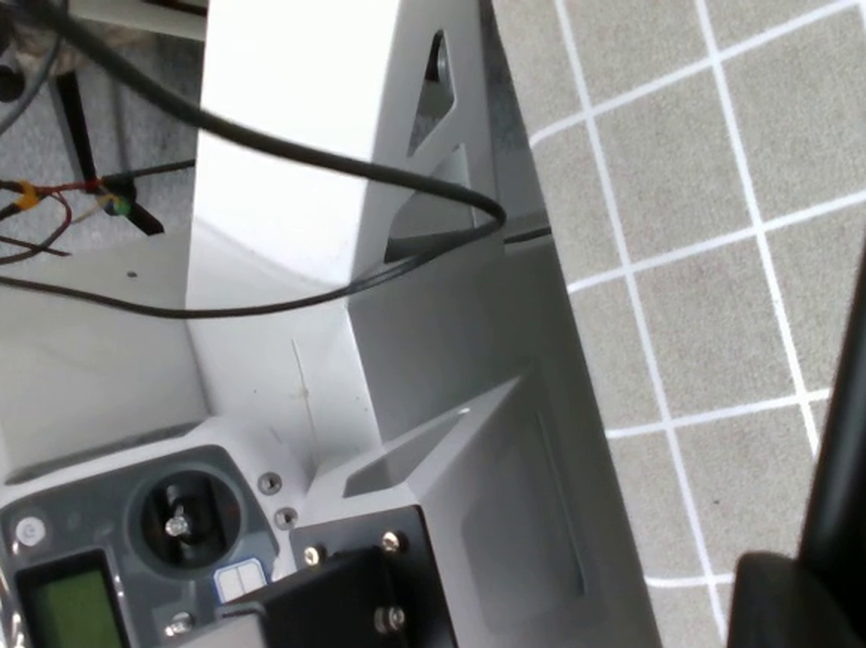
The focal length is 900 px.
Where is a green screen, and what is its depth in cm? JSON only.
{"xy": [75, 617], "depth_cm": 42.0}
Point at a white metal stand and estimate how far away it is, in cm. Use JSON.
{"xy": [397, 343], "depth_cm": 47.2}
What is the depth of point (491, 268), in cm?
52.9
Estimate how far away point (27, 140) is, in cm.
165.1
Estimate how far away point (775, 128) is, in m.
0.237
